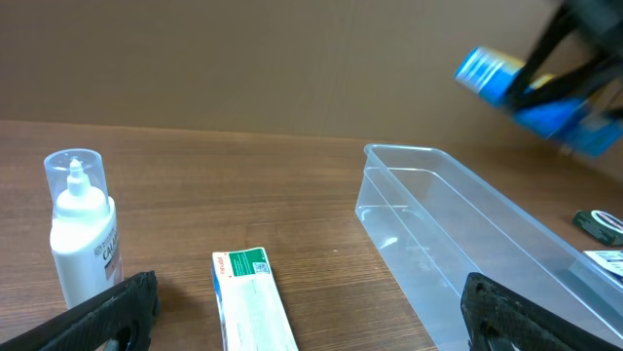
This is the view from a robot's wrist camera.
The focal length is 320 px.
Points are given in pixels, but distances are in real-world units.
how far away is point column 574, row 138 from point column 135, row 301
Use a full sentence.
A string stretched from point column 135, row 301 to point column 574, row 138 would measure 295 mm.
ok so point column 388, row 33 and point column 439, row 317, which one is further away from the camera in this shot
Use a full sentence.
Between point column 388, row 33 and point column 439, row 317, the greater distance from the camera belongs to point column 388, row 33.
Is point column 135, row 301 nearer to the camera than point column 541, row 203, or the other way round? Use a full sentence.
In this photo, of point column 541, row 203 and point column 135, row 301, the one closer to the camera is point column 135, row 301.
